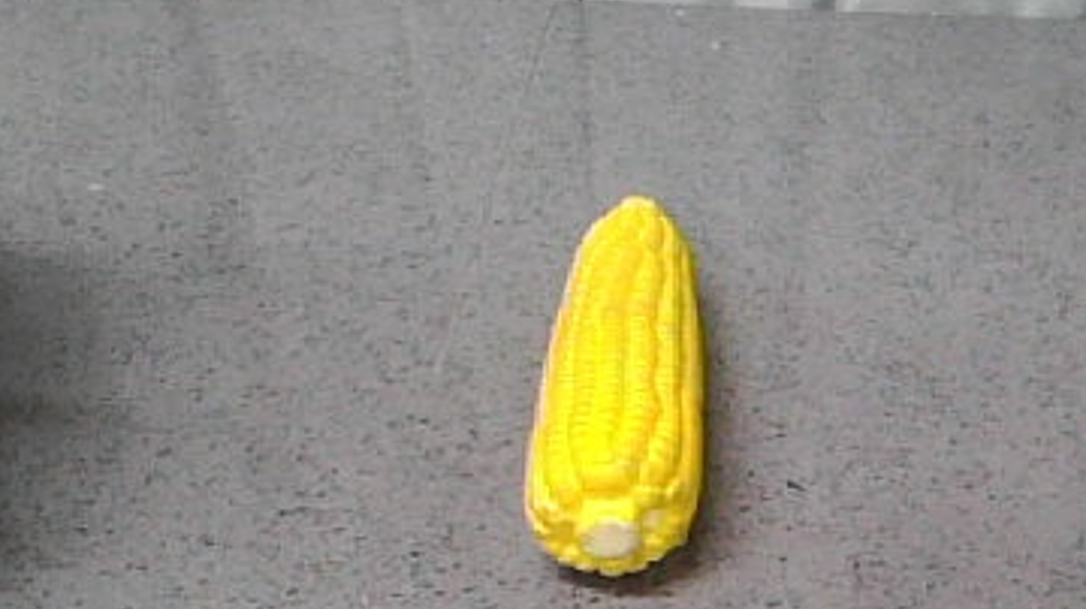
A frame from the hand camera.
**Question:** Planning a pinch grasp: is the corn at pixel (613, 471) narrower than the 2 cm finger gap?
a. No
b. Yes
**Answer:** a. No

